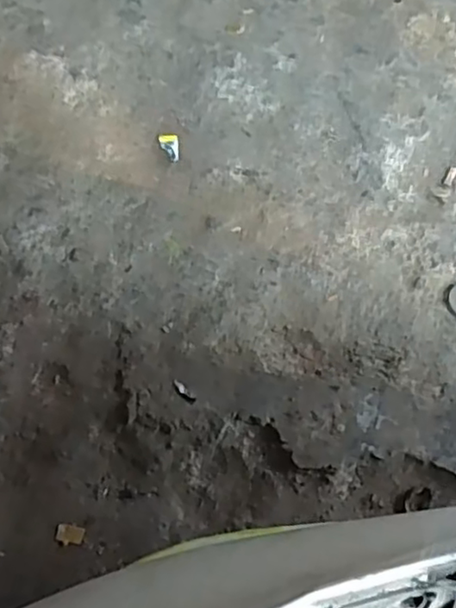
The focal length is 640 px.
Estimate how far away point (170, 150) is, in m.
0.854
